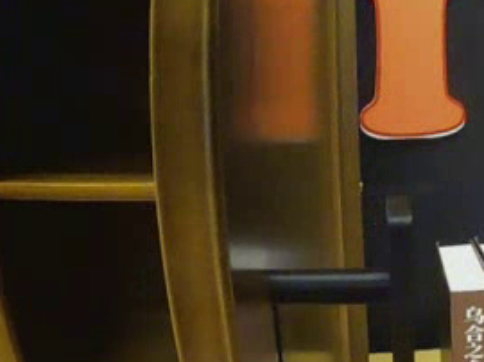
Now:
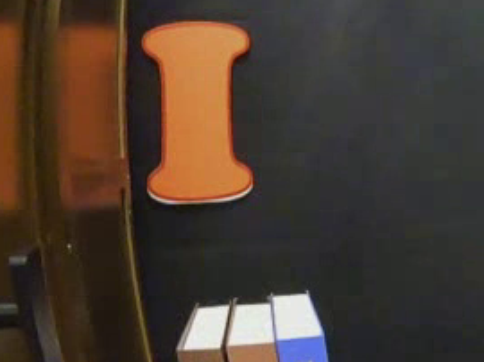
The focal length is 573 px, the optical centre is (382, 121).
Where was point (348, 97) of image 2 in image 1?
out of view
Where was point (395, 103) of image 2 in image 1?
out of view
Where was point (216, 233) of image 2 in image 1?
[426, 172]
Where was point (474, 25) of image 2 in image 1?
out of view
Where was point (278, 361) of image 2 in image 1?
out of view
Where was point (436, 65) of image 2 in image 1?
out of view
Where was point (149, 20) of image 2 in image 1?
out of view
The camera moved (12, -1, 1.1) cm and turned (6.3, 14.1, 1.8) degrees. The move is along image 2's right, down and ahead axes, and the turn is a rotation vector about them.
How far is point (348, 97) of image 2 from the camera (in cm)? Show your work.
Same point in image 1: out of view, so can't triangulate
Depth ≈ 96.4 cm
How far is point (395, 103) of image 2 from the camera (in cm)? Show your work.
Same point in image 1: out of view, so can't triangulate
Depth ≈ 98.1 cm
